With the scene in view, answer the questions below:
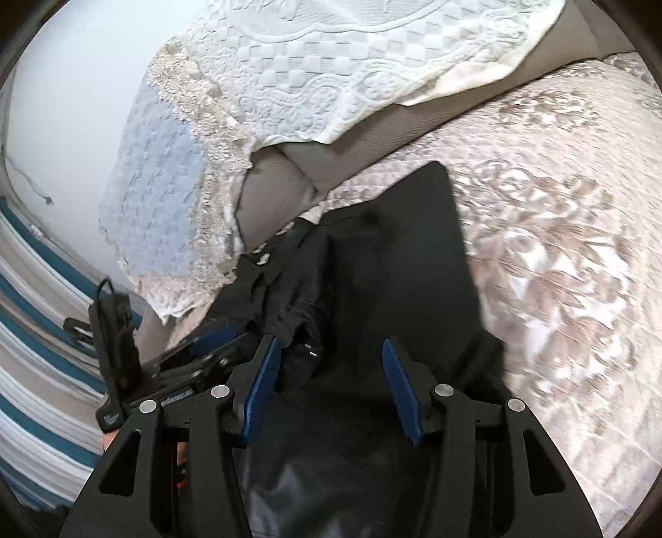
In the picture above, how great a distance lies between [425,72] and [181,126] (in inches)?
16.21

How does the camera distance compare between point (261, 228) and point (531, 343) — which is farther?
point (261, 228)

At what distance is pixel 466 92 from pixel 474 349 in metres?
0.328

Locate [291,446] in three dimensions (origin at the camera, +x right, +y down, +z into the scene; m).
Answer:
(-0.031, 0.139, 0.173)

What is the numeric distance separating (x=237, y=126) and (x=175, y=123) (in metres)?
0.136

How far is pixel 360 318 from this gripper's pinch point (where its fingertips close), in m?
0.075

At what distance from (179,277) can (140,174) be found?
27.6cm

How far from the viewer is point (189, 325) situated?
22.75 inches

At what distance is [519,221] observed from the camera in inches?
6.04

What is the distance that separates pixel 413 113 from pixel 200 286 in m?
0.560

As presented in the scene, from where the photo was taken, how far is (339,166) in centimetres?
39.3

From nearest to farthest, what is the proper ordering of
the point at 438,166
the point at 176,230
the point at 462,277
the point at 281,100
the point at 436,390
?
the point at 436,390 < the point at 462,277 < the point at 438,166 < the point at 281,100 < the point at 176,230

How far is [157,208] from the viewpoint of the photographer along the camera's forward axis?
44.5cm

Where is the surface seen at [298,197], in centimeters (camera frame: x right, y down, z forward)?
(-5.9, -15.2, 46.3)

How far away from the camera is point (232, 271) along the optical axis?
507 millimetres

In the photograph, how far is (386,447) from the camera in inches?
4.92

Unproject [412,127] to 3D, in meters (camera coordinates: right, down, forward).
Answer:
(0.119, -0.214, 0.303)

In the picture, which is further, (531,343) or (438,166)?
(438,166)

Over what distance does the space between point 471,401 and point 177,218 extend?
55.0cm

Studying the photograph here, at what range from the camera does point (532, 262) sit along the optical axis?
13.2cm

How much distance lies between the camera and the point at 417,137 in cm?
31.7

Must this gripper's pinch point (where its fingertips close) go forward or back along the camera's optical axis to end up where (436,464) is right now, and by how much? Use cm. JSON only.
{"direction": "back", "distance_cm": 8.1}

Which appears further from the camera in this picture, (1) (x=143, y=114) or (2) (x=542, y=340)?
(1) (x=143, y=114)

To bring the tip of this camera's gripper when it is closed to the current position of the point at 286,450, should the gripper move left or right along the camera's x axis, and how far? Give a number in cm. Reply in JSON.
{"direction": "left", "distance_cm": 3.7}

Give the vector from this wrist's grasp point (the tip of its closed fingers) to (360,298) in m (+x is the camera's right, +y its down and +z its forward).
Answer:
(0.025, -0.019, 0.083)

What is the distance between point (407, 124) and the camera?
0.987ft

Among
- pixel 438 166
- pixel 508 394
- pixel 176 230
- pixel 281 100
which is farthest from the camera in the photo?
pixel 176 230
